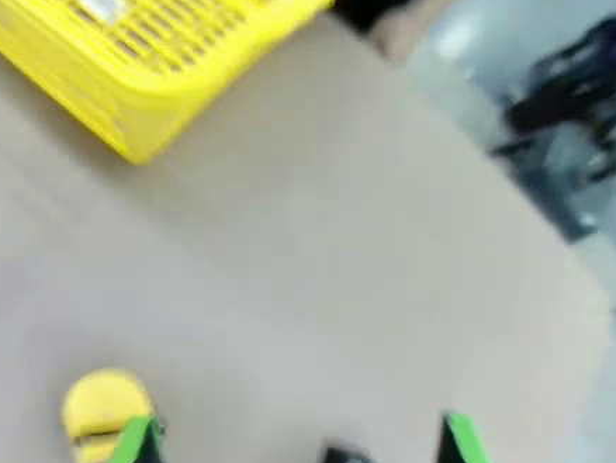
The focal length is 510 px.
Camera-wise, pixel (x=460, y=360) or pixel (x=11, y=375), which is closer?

Pixel (x=11, y=375)

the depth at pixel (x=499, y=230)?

48.6 cm

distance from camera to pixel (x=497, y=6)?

199.3 cm

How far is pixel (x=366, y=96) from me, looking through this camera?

46.4 cm

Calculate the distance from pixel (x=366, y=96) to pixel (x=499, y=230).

18.5 cm

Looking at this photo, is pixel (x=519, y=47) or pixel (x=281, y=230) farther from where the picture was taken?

Pixel (x=519, y=47)

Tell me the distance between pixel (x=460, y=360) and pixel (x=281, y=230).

20.0 cm

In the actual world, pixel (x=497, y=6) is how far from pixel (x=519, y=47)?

21.1 cm

